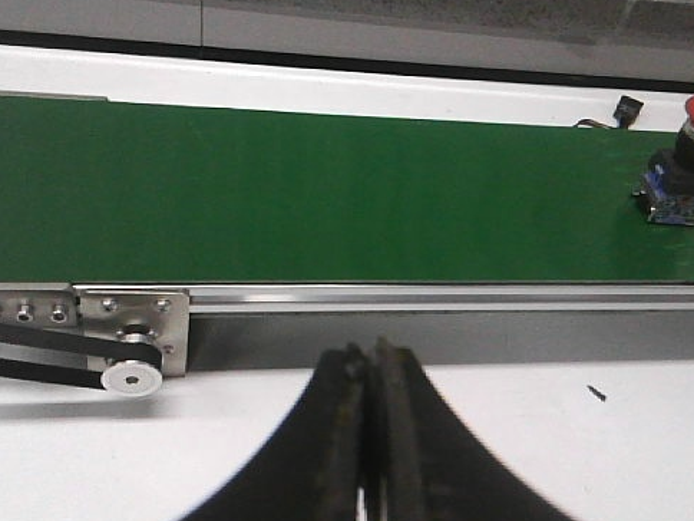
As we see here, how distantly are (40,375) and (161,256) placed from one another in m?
0.077

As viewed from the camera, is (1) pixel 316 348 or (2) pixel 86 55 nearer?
(1) pixel 316 348

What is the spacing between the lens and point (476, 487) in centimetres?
7.4

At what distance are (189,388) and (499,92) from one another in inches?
16.33

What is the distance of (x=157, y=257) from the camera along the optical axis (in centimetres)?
35.1

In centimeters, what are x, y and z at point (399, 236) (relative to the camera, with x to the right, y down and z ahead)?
(2.9, -1.4, 38.7)

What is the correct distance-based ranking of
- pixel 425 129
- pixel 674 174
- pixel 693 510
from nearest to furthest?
1. pixel 693 510
2. pixel 674 174
3. pixel 425 129

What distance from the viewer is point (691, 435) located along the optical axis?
0.409 meters

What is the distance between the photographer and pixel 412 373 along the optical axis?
107mm

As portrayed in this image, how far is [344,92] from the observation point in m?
0.610

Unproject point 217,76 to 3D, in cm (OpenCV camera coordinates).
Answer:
(-11.0, -15.6, 59.8)

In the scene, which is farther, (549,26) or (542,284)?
(549,26)

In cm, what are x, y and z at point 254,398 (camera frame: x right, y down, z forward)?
(-5.0, 7.4, 38.5)

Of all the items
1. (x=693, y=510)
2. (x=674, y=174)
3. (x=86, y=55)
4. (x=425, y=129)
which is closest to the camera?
(x=693, y=510)

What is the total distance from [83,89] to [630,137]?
0.413 m

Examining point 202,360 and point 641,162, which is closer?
point 202,360

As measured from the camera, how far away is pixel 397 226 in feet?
1.290

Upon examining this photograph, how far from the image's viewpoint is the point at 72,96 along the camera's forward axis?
0.432 metres

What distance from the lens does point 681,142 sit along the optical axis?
1.317 ft

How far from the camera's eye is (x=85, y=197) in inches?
14.70

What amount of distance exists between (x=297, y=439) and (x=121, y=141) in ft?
1.173

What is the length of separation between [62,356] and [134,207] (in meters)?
0.083

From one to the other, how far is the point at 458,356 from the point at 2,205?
26.3 centimetres
